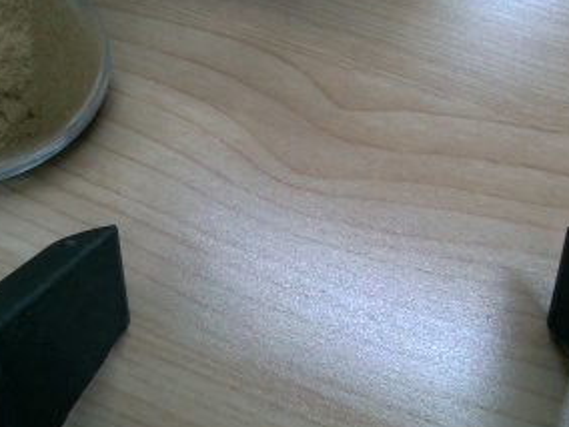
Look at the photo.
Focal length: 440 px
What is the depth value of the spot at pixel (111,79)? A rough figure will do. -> approximately 18 cm
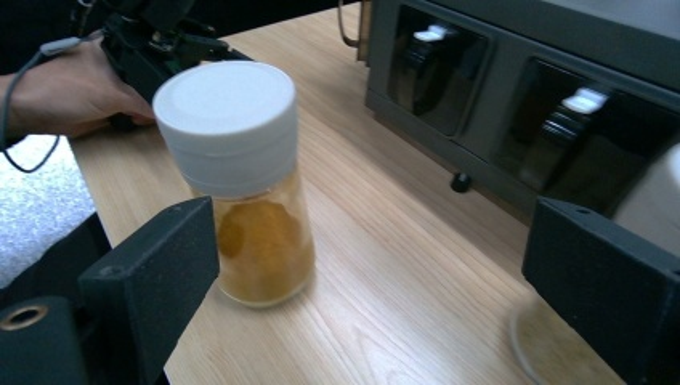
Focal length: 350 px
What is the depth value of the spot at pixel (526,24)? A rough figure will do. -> approximately 21 cm
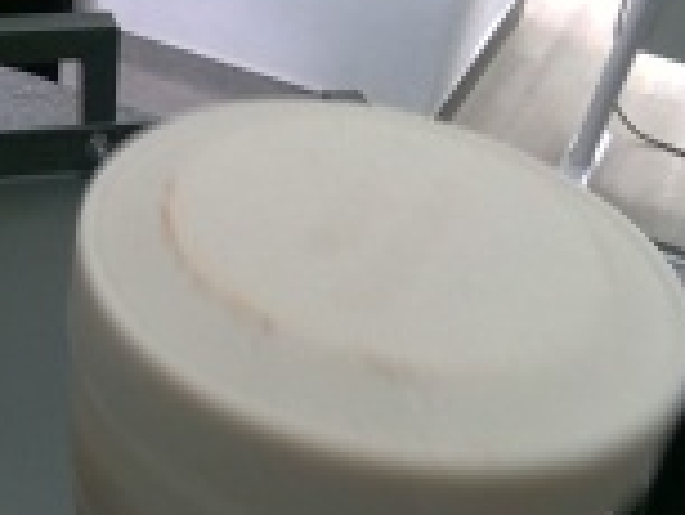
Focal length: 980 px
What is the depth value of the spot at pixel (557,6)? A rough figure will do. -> approximately 293 cm
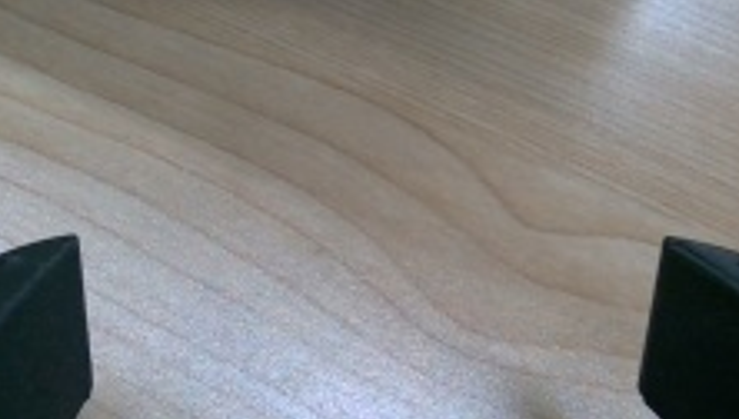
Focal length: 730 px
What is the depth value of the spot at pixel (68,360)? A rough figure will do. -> approximately 9 cm
